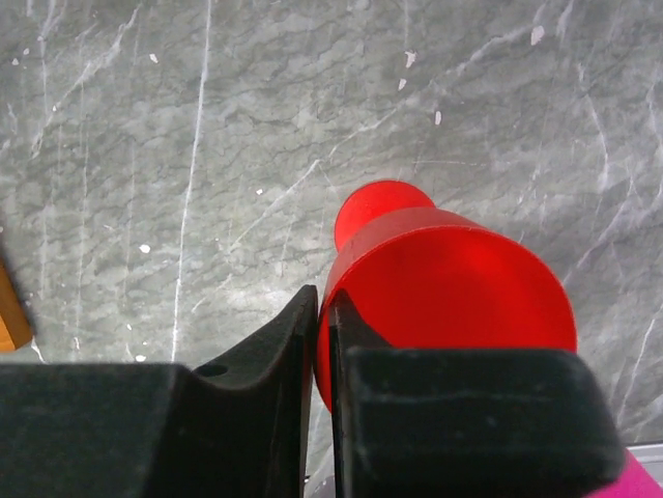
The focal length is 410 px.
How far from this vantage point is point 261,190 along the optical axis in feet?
0.927

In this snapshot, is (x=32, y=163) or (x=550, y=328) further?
(x=32, y=163)

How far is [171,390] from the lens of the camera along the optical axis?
35 mm

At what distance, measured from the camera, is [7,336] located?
0.992 feet

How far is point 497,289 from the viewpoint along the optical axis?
14.3 cm

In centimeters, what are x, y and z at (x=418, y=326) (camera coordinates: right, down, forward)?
(2.9, 3.0, 15.3)

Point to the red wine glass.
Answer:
[445,281]

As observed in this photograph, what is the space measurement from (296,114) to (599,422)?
0.261 m

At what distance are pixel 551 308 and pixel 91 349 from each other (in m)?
0.337

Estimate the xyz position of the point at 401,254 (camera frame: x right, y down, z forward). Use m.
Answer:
(0.023, 0.003, 0.148)

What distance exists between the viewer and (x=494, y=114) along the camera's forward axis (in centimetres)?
26.2

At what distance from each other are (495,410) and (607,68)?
11.64 inches

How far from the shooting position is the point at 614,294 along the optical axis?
0.293 metres

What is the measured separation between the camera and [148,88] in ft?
0.874

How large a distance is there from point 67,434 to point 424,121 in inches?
10.40

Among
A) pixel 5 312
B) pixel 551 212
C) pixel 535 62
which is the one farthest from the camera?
pixel 5 312

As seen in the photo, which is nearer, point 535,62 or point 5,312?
point 535,62

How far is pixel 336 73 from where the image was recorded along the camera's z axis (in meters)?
0.259
